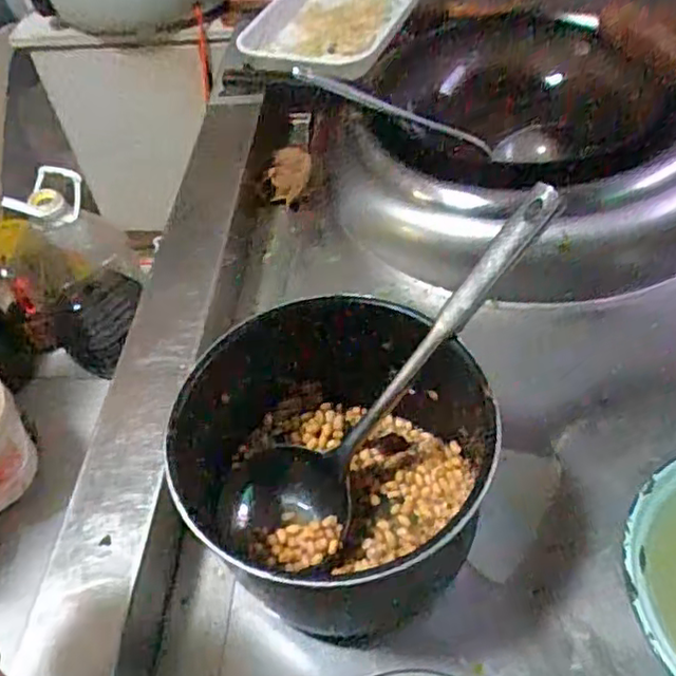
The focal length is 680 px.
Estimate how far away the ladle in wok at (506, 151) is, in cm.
83.0
